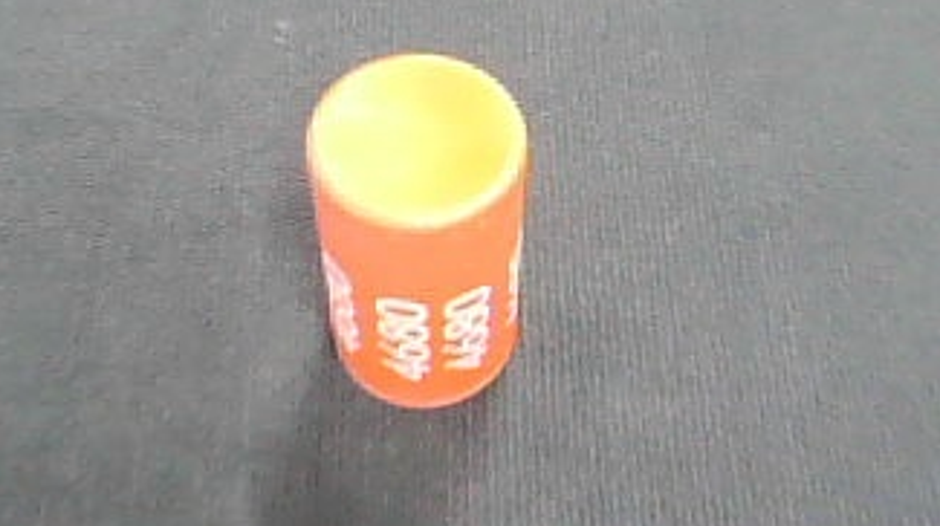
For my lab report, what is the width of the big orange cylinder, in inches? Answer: 1.7 inches.
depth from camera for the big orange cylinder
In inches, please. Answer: 11.4 inches.
